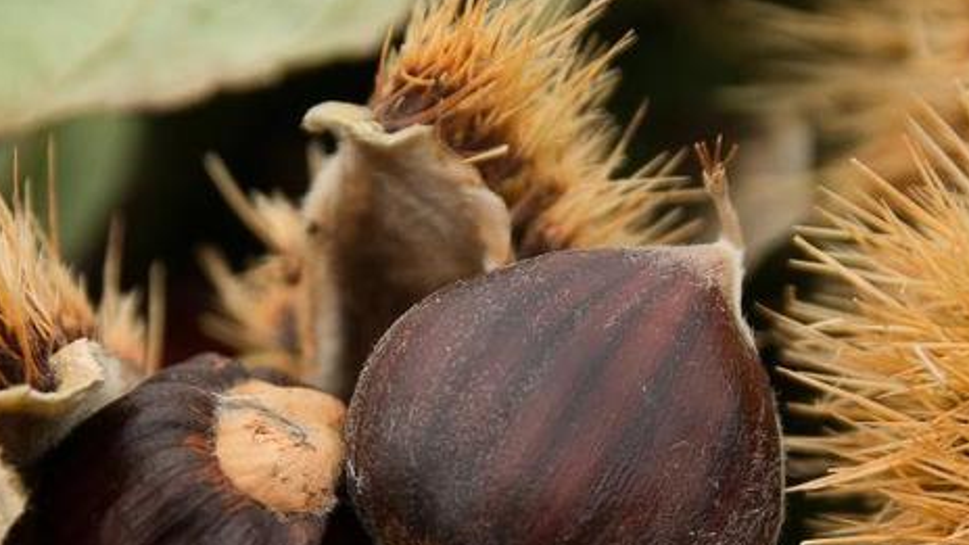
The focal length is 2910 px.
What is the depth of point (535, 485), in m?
0.202
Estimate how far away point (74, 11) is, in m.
0.254
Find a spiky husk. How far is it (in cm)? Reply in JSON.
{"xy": [961, 404], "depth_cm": 21.5}
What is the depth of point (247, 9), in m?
0.257
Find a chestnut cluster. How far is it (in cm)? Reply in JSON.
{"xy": [458, 500], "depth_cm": 20.3}
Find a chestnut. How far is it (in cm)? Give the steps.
Position in the image: (577, 447)
Edges: (351, 477), (777, 422)
Span in the image = √((777 - 351)² + (477 - 422)²) = 430 px
True span ≈ 3.0 cm
Distance = focal length × true span / span in the image = 2910 × 3.0 / 430 = 20.3 cm
